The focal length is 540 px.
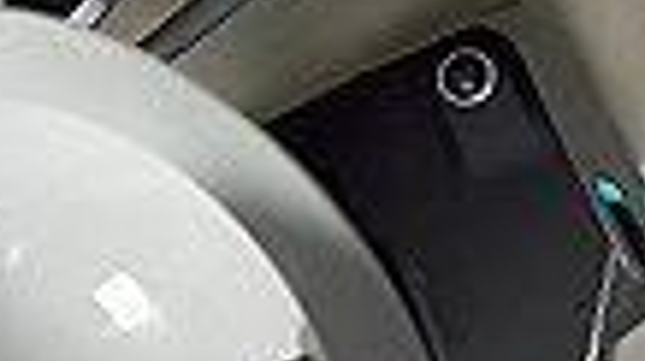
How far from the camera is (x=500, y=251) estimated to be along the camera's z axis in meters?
0.54

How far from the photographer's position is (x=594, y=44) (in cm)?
72.1

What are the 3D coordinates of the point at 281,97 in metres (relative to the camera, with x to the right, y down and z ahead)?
(-0.074, -0.146, 0.931)

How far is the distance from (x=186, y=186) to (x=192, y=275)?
3.1 centimetres

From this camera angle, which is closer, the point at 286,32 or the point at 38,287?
the point at 38,287

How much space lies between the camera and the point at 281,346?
15.1cm

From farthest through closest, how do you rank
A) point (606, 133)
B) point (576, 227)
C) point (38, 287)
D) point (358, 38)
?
point (358, 38) → point (606, 133) → point (576, 227) → point (38, 287)

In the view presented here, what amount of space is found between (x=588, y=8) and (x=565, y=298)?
403mm

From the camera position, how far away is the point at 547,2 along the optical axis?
0.73 m

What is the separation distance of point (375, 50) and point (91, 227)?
72.9 cm

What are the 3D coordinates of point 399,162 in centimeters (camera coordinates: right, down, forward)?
(7.9, -2.0, 57.9)

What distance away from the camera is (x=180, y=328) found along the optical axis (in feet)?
0.53

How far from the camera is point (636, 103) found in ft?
2.36

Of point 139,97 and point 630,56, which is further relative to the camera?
point 630,56

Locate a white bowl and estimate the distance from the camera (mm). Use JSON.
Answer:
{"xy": [14, 269], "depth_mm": 164}

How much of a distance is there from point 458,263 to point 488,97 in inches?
6.54

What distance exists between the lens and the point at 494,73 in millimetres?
526

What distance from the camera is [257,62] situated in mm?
941
